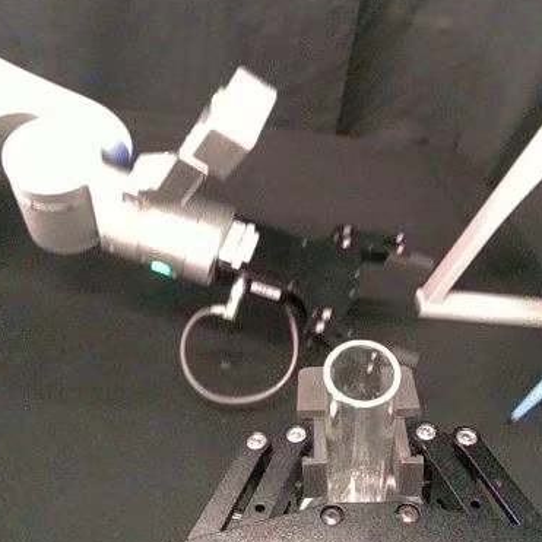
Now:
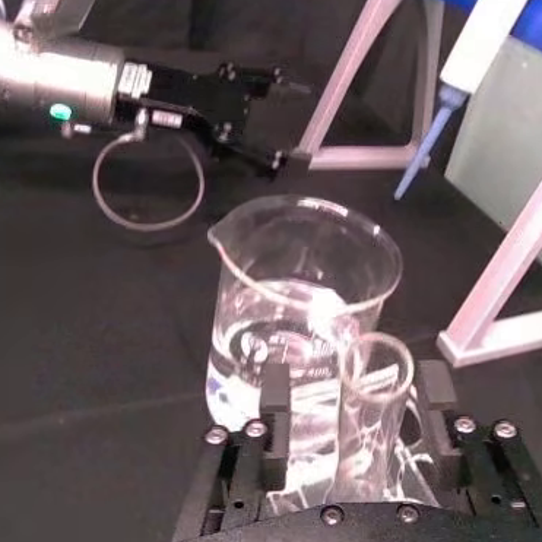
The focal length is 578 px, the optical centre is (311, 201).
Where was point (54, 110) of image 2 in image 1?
[155, 265]
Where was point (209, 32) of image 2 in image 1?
[359, 117]
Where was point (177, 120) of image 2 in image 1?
[276, 293]
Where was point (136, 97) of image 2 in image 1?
[236, 266]
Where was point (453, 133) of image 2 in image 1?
out of view
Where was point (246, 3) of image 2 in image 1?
[401, 92]
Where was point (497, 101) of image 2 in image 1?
out of view
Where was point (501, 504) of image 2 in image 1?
on the gripper
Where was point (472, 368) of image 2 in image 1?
out of view
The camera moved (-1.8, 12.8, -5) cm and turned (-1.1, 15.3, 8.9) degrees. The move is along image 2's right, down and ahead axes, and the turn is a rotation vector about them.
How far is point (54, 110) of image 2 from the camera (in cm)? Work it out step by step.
In image 1: (155, 265)
Lens distortion: small
Without the rotation = (155, 265) rotated by (1.1, -15.3, -8.9) degrees = (-14, 299)
Shift in y = 299 - 110 = 189 px
Pixels from centre = 299 - 201 = 98 px
Depth = (focal length · move down - pixels from centre · move ahead) / shift = (578 · 12.8 - 98 · (-5)) / 189 = (7398.4 - (-490)) / 189 = 7888.4 / 189 = 41.7 cm
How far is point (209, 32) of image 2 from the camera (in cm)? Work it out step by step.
In image 1: (359, 117)
Lens distortion: small
Without the rotation = (359, 117) rotated by (1.1, -15.3, -8.9) degrees = (189, 110)
Shift in y = 110 - 32 = 78 px
Pixels from centre = 110 - 201 = -91 px
Depth = (focal length · move down - pixels from centre · move ahead) / shift = (578 · 12.8 - (-91) · (-5)) / 78 = (7398.4 - 455) / 78 = 6943.4 / 78 = 89.0 cm
